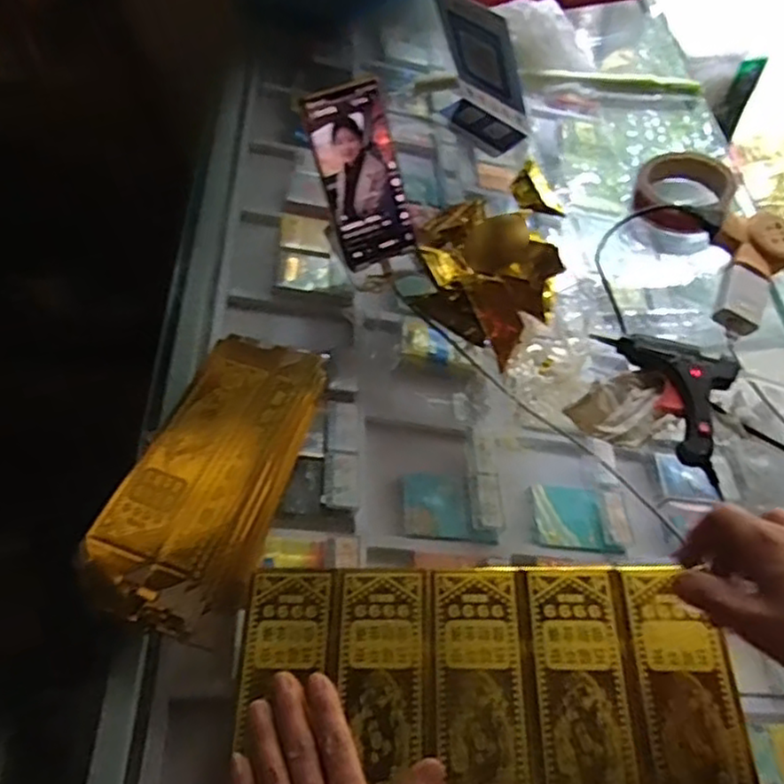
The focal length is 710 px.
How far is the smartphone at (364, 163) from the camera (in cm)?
66.8
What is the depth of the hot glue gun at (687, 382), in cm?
60.3
